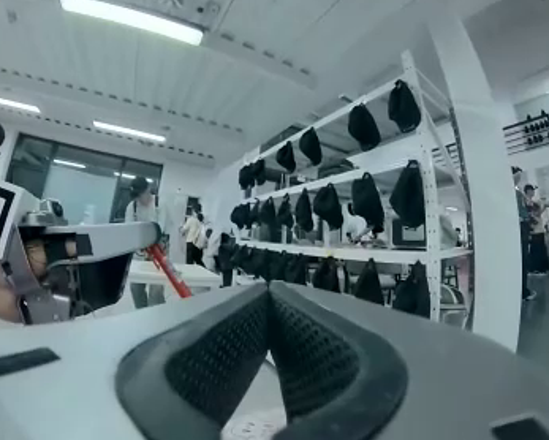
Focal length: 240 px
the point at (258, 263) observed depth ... 6.2 ft
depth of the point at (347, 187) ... 4.9 ft
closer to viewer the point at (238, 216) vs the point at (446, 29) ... The point at (446, 29)
